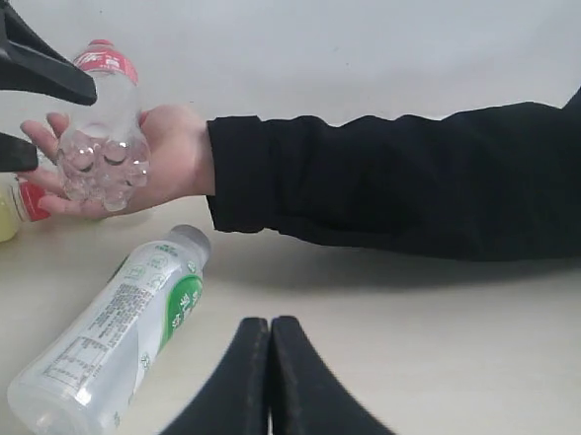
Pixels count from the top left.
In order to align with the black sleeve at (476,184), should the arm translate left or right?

Right

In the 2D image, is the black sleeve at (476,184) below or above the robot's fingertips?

Above

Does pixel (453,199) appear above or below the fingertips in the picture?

Above

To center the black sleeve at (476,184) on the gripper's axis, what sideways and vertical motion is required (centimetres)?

Right 14.3 cm, down 2.0 cm

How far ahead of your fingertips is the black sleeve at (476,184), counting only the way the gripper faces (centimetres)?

Roughly 21.2 cm

